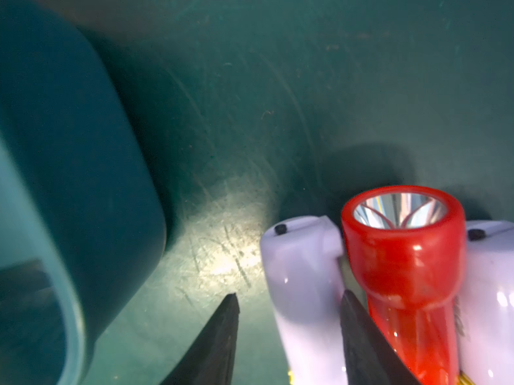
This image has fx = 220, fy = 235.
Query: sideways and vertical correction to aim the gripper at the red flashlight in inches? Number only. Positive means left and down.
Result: (-1.9, -1.3)
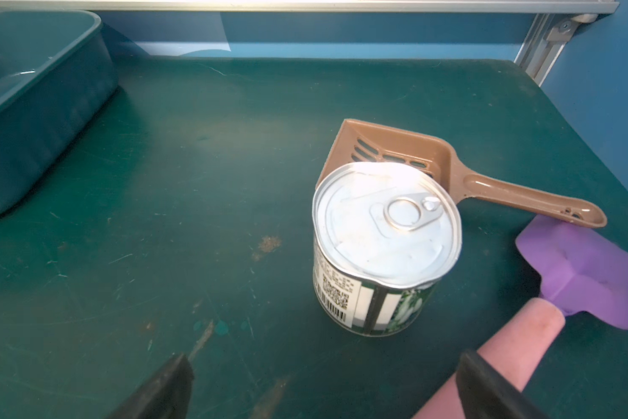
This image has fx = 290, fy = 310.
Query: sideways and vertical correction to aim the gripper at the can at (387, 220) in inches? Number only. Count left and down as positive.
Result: (-1.5, -0.7)
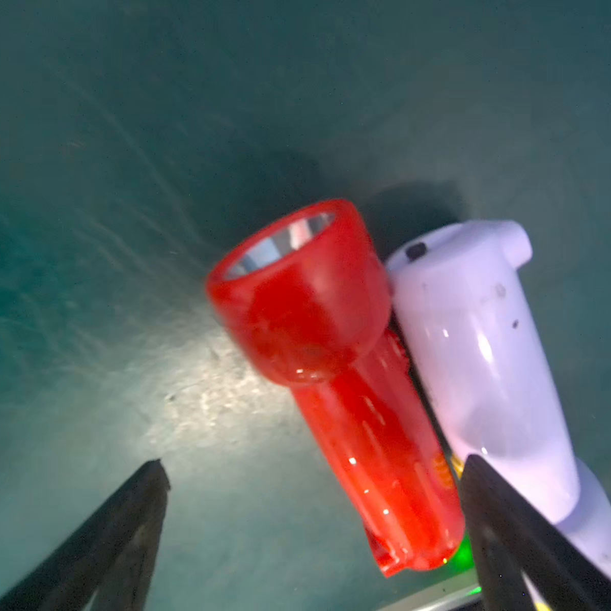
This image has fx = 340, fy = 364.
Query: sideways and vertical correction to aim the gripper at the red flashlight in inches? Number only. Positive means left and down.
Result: (0.1, -2.1)
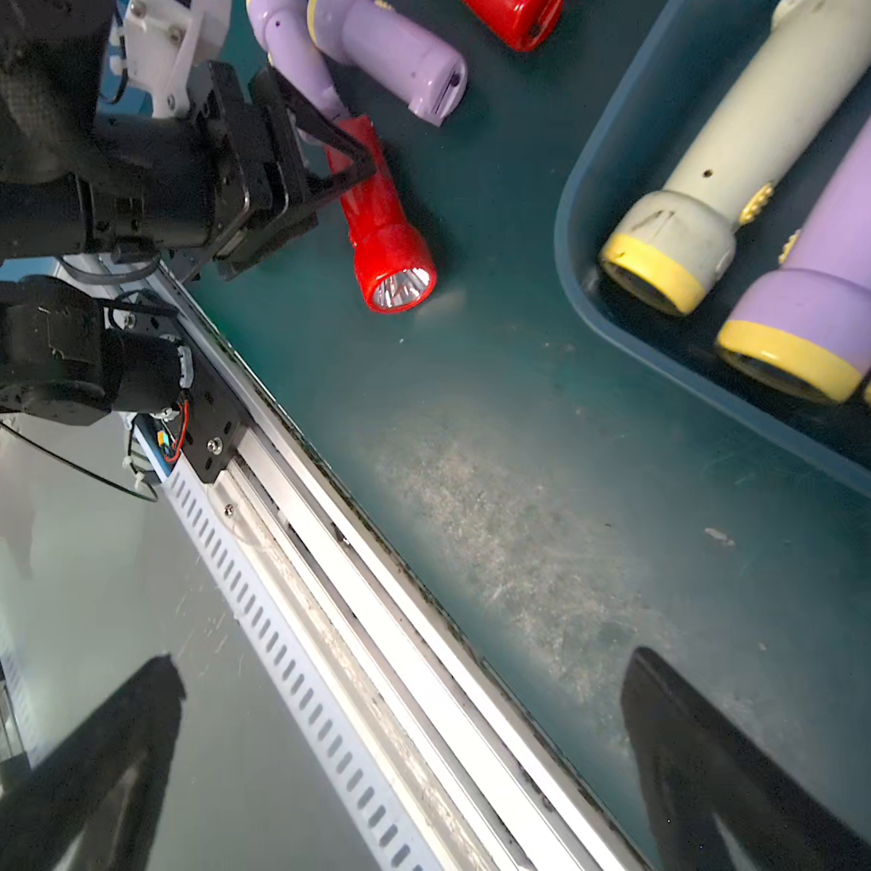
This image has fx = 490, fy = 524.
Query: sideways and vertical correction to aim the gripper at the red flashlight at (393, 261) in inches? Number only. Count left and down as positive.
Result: (-0.1, -1.4)
